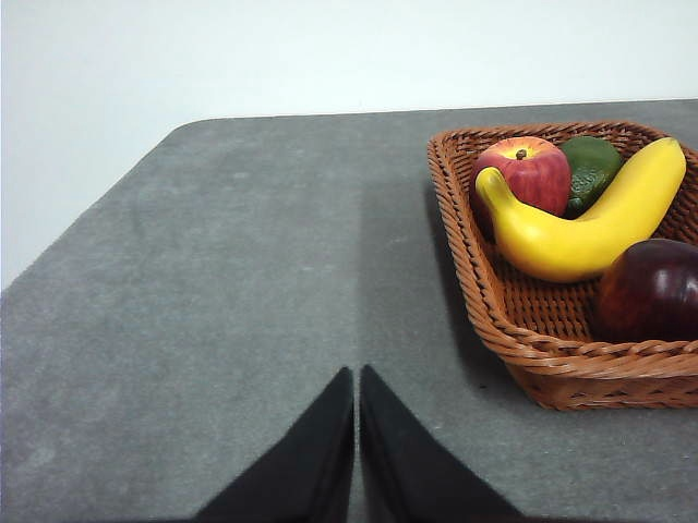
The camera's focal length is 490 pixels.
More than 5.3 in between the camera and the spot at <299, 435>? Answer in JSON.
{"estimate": false}

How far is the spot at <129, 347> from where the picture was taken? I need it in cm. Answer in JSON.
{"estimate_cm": 30.7}

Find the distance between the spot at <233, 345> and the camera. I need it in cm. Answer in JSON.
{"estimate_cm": 30.4}

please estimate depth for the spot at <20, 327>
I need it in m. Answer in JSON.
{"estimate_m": 0.328}

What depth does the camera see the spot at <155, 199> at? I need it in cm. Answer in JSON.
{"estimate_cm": 48.6}

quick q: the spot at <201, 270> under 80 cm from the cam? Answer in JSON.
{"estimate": true}

